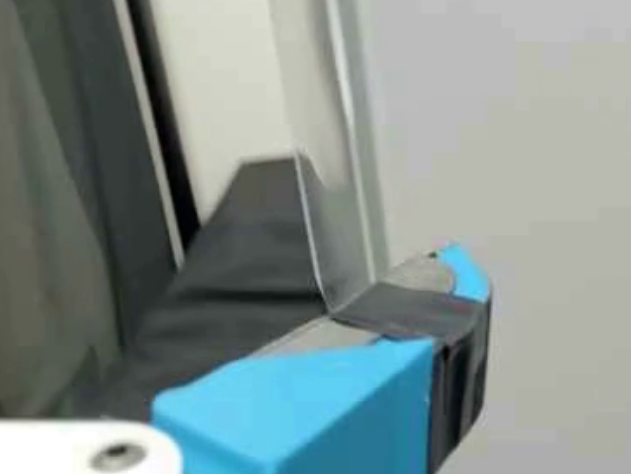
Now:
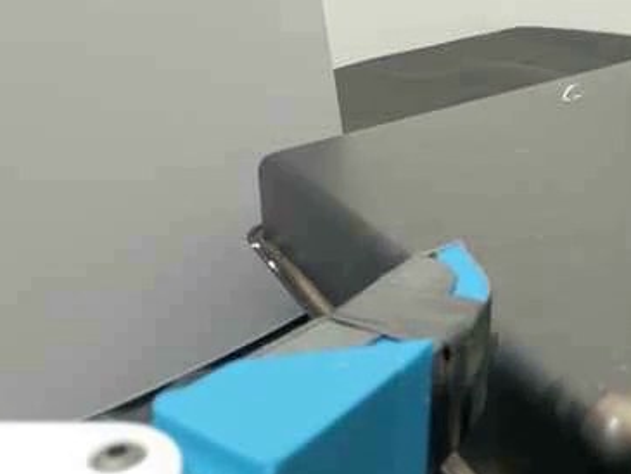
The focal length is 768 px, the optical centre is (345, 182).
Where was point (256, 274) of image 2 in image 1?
out of view
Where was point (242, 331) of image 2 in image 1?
out of view
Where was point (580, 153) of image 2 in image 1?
out of view
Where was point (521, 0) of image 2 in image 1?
out of view
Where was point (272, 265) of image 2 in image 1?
out of view
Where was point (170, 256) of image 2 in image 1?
out of view
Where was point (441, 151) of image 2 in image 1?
out of view
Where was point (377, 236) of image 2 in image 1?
out of view
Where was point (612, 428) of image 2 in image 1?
out of view
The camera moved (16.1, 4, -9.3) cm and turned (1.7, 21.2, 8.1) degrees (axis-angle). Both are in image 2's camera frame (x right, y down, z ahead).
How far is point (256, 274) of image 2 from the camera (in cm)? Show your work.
Match in image 1: out of view, so can't triangulate
Depth by eye ≈ 43.8 cm
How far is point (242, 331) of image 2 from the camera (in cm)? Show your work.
Match in image 1: out of view, so can't triangulate
Depth by eye ≈ 44.1 cm
